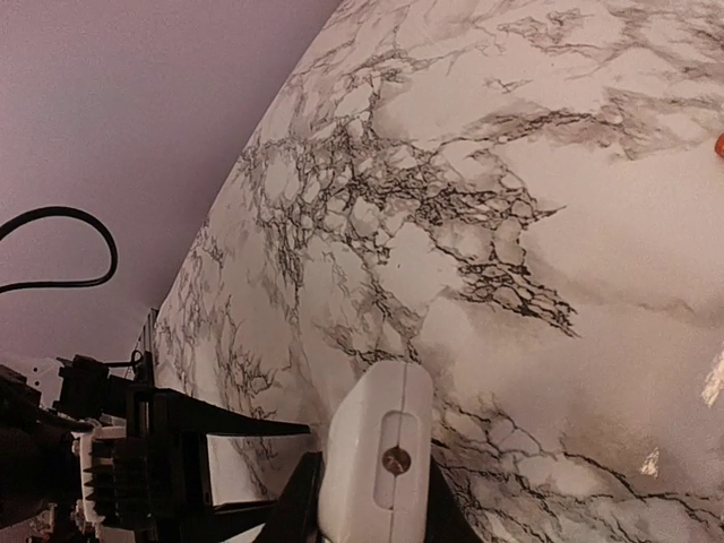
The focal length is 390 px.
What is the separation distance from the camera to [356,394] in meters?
0.076

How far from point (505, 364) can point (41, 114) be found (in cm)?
69.2

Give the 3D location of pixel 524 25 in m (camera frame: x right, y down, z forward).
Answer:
(0.116, -0.165, 0.212)

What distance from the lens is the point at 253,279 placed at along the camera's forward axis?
0.368m

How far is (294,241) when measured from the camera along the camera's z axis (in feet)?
1.085

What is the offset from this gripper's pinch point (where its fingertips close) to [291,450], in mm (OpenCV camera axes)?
(-43, 69, 142)

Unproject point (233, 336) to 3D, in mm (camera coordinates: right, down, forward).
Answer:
(-115, 65, 359)

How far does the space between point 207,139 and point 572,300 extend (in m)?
0.607

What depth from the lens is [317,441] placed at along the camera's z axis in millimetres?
222

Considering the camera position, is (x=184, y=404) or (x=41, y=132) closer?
(x=184, y=404)

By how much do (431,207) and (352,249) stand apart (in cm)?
6.7

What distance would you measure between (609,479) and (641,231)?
0.311ft

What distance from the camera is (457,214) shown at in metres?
0.205

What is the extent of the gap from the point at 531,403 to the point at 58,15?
0.741m

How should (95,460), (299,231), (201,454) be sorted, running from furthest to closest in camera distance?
(299,231)
(201,454)
(95,460)

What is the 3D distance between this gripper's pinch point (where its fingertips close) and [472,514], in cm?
8.1

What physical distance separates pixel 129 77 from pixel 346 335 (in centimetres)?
55.6

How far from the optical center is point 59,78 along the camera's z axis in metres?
0.440

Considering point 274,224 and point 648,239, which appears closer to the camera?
point 648,239

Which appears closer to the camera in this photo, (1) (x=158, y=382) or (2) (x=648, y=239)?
(2) (x=648, y=239)

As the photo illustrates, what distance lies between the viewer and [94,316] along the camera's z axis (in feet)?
2.095

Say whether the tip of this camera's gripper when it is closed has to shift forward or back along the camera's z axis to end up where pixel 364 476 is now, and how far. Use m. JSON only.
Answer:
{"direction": "back", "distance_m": 0.031}

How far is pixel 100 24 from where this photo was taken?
43.7cm

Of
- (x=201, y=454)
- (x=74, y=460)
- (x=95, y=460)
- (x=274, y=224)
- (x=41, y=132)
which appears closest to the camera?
(x=95, y=460)

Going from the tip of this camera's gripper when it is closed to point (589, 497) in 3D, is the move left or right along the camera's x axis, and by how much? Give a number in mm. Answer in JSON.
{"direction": "right", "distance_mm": 83}

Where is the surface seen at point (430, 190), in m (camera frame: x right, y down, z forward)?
(0.046, -0.047, 0.228)

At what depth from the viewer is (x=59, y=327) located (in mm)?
611
